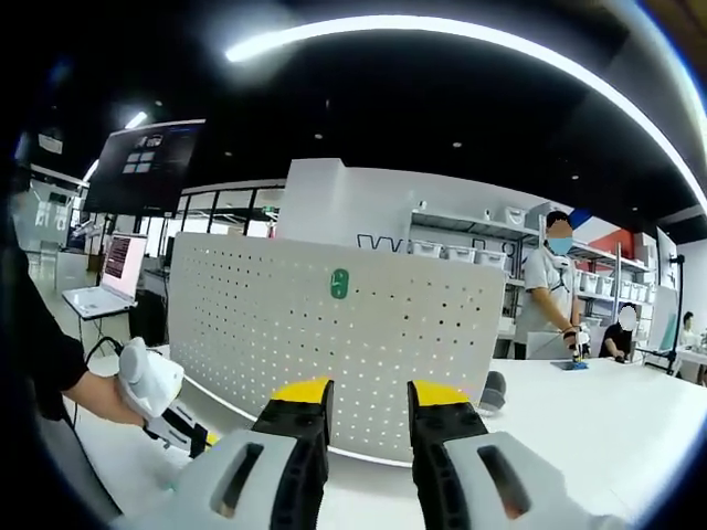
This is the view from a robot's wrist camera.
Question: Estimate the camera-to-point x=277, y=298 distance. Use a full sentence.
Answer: From the viewpoint of this photo, point x=277, y=298 is 37.0 centimeters away.

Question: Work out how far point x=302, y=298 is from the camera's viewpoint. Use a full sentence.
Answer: Along the camera's viewing axis, point x=302, y=298 is 36.1 centimeters out.

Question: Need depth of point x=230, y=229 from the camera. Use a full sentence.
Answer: Point x=230, y=229 lies at roughly 393.5 centimeters from the camera.

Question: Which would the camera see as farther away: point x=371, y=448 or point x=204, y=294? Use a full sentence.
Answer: Comparing point x=204, y=294 and point x=371, y=448, the more distant object is point x=204, y=294.

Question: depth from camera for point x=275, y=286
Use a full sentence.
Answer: From the lens, point x=275, y=286 is about 37.2 centimeters away.

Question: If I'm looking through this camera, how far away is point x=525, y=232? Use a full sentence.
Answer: Along the camera's viewing axis, point x=525, y=232 is 209.6 centimeters out.

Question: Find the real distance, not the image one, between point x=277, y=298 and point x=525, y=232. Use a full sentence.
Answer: Between point x=277, y=298 and point x=525, y=232, the distance is 260.2 centimeters.

